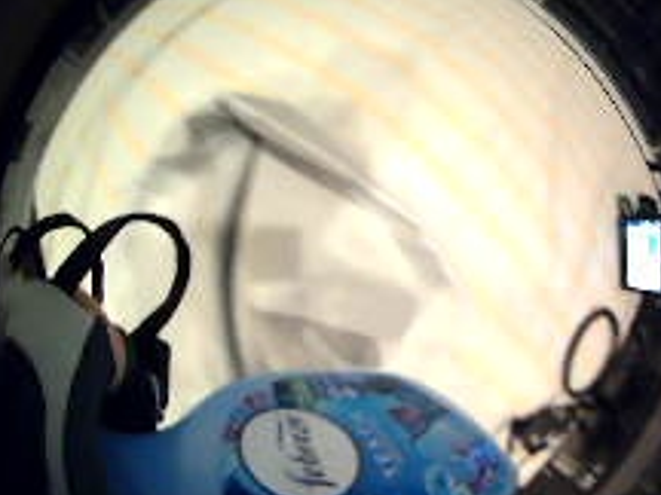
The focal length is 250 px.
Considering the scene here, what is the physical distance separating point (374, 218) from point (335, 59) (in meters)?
0.18

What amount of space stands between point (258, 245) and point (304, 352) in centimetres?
9.9

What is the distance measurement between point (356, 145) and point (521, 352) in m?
0.29

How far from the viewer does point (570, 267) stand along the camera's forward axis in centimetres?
21.0

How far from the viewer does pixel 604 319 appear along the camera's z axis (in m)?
0.21

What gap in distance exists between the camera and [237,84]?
0.21m

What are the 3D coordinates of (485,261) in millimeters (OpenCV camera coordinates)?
(150, 12, 214)

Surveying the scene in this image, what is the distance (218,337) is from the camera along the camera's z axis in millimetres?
207

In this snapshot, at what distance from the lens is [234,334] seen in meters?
0.21

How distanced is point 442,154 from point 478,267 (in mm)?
118

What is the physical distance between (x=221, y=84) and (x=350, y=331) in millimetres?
275

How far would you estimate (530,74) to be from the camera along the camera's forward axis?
0.22m

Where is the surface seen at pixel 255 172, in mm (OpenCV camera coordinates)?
(-67, -65, 210)

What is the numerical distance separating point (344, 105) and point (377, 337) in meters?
0.22

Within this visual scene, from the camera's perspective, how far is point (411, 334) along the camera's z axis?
0.21 meters

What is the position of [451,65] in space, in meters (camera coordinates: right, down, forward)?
(0.127, -0.222, 0.224)

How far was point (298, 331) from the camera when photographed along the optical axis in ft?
0.68

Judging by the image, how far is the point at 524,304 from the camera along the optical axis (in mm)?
212
